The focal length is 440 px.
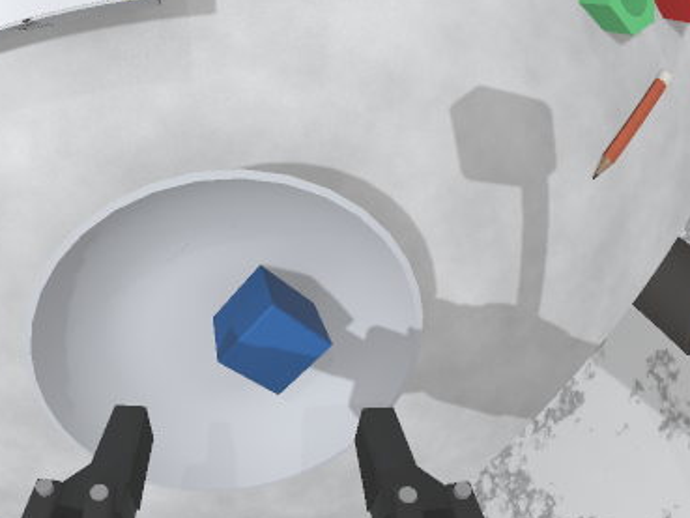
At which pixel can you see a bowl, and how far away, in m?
[167, 298], 0.178 m

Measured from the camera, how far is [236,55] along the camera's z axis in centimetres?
14.8

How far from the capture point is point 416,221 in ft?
0.67

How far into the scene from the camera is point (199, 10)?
0.448 feet

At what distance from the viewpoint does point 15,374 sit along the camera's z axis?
17.1 centimetres

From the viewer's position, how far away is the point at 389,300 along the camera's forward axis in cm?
18.8

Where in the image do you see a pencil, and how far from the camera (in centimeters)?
[634,122], 21.0 centimeters

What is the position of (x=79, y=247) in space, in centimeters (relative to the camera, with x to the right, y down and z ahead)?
(-8.8, -0.6, 13.1)

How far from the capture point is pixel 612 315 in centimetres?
29.2

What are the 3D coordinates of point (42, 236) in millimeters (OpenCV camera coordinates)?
(-121, -13, 150)

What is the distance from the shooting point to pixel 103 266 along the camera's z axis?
0.15 meters

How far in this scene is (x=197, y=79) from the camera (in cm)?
14.8

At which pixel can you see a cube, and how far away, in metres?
[270,331], 0.162 metres

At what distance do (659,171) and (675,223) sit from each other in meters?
0.06

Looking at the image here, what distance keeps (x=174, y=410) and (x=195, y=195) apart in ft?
0.39

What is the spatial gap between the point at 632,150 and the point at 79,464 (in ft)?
1.26
